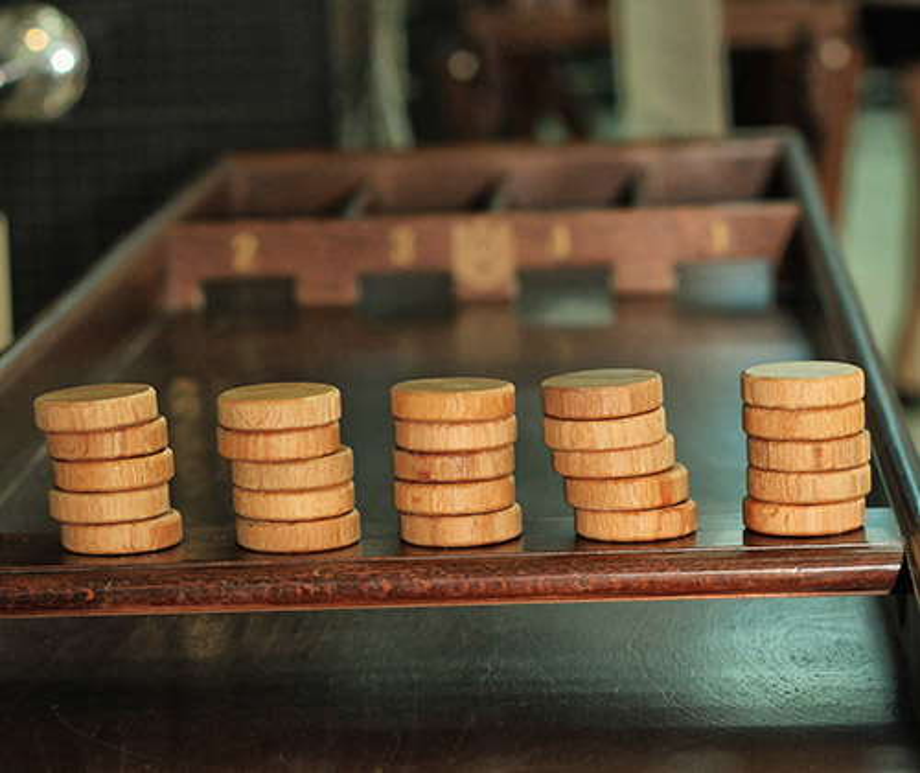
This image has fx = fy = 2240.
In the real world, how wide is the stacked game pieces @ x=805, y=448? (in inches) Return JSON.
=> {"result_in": 2.0}
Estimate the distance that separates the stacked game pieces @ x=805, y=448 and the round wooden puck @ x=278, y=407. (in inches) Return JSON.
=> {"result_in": 8.6}
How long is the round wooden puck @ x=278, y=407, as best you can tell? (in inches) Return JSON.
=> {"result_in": 2.0}
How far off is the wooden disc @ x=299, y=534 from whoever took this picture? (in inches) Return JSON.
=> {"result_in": 37.1}
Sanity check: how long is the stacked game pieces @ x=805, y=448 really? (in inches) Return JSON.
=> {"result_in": 2.8}
